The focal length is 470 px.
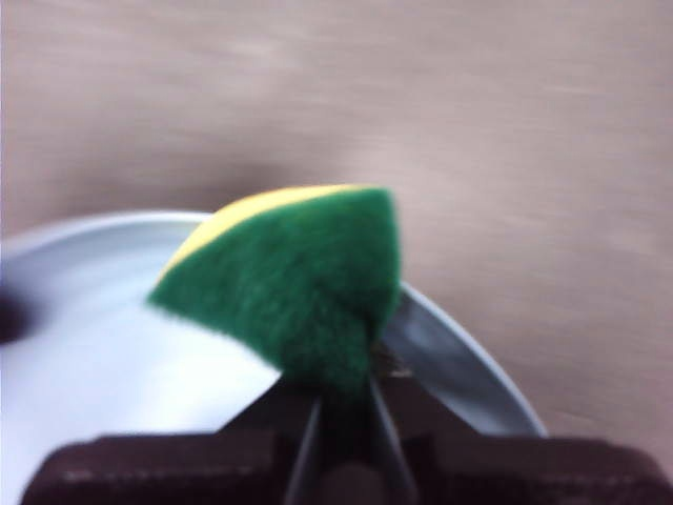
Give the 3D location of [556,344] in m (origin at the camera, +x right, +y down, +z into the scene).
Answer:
(0.133, 0.059, 0.299)

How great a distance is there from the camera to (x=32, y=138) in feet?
1.121

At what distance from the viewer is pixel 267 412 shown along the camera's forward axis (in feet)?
0.283

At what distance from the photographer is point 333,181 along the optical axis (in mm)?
342

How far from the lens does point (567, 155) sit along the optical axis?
0.363 meters

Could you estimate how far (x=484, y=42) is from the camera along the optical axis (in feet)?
1.348

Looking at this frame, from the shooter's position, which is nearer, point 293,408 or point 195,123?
point 293,408

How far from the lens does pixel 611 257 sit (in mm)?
327

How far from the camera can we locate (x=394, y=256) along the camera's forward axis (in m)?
0.104

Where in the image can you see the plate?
(104, 348)

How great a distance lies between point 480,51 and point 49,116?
1.130ft

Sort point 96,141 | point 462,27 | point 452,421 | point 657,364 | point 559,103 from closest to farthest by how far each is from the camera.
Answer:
point 452,421
point 657,364
point 96,141
point 559,103
point 462,27

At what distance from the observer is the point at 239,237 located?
0.101 meters

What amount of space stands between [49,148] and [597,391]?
0.398m

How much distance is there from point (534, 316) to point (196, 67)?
314mm

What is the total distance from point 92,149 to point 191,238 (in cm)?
27.7

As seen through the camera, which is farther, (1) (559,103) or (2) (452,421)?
(1) (559,103)

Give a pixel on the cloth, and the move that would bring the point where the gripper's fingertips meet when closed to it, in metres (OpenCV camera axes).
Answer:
(300, 285), offset (-0.009, -0.019, -0.035)

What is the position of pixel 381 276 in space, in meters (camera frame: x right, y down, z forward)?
(0.008, 0.005, 0.103)
